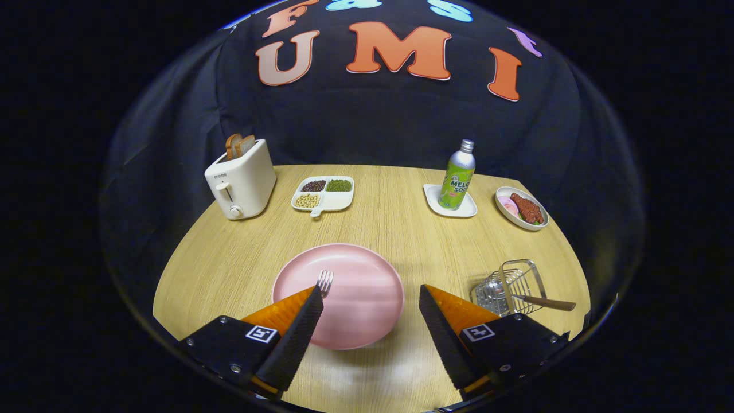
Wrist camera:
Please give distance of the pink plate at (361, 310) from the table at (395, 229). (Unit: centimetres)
20.6 centimetres
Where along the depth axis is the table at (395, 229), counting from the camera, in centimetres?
39.4 centimetres
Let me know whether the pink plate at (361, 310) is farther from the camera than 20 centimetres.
Yes
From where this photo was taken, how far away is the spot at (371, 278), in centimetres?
29.1 centimetres
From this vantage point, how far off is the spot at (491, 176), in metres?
0.627 metres
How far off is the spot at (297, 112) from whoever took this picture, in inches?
23.5 inches
